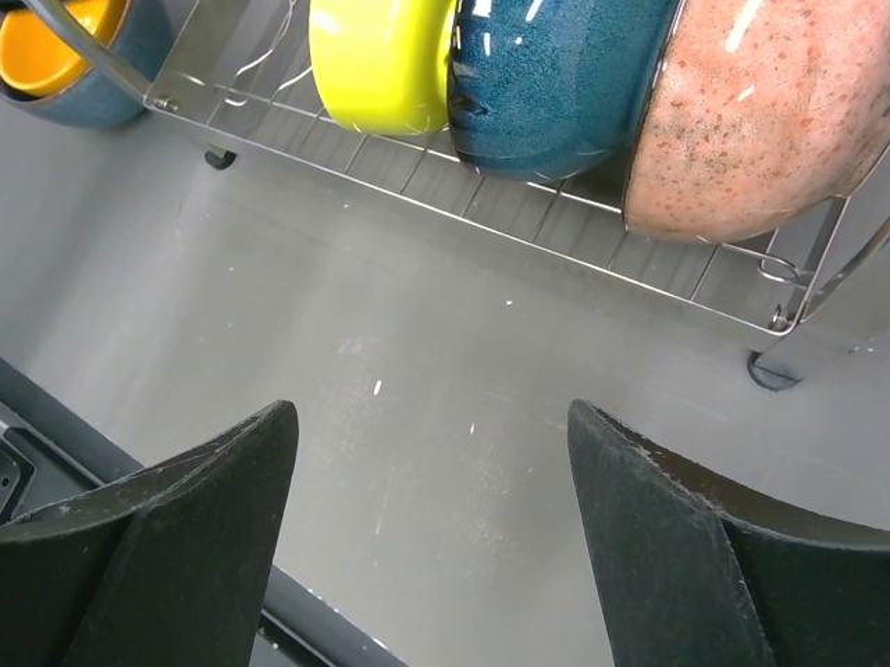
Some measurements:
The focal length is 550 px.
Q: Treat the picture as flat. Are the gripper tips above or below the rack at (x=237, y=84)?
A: below
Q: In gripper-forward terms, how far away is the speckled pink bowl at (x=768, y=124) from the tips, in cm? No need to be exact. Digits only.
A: 6
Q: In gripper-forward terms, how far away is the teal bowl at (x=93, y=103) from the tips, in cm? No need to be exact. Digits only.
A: 29
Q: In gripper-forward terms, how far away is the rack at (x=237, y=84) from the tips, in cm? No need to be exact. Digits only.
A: 33
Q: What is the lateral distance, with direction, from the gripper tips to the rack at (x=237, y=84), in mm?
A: left: 153
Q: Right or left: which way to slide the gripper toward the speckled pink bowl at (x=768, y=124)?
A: right
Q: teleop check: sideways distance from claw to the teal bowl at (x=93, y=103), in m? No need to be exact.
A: left: 0.24
